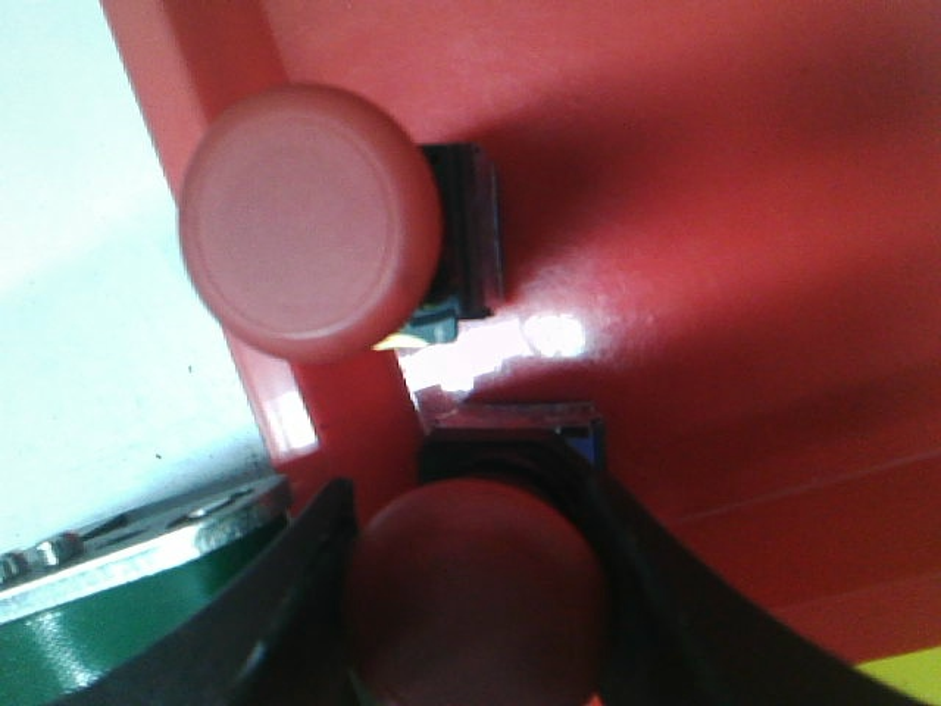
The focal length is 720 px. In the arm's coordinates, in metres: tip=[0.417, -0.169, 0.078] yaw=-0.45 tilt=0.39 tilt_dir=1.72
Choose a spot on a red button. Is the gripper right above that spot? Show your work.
Red button: pixel (480, 603)
Spot straight below the gripper: (484, 534)
Gap right in the image ≈ 0.006 m
Gap up in the image ≈ 0.001 m
Image right, in the arm's axes = (cos(yaw), sin(yaw)) = (cos(-0.45), sin(-0.45)) = (0.900, -0.435)
Image up, in the arm's axes = (-sin(yaw), cos(yaw)) = (0.435, 0.900)
Move = gap right · image right + gap up · image up = 0.006 · (0.900, -0.435) + 0.001 · (0.435, 0.900) = (0.006, -0.002) m
New position = tip + move = (0.417, -0.169) + (0.006, -0.002) = (0.423, -0.171) m
Distance to move = √(0.006² + (-0.002)²) = 0.006 m
Lined up (within 0.02 m)? 0.006 < 0.02, so yes
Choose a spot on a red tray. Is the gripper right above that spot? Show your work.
Red tray: pixel (706, 219)
Spot straight below the gripper: (484, 534)
Gap right in the image ≈ 0.039 m
Gap up in the image ≈ 0.054 m
Image right, in the arm's axes = (cos(yaw), sin(yaw)) = (cos(-0.45), sin(-0.45)) = (0.900, -0.435)
Image up, in the arm's axes = (-sin(yaw), cos(yaw)) = (0.435, 0.900)
Move = gap right · image right + gap up · image up = 0.039 · (0.900, -0.435) + 0.054 · (0.435, 0.900) = (0.059, 0.032) m
New position = tip + move = (0.417, -0.169) + (0.059, 0.032) = (0.476, -0.137) m
Distance to move = √(0.059² + 0.032²) = 0.067 m
Lined up (within 0.02 m)? 0.067 ≥ 0.02, so no
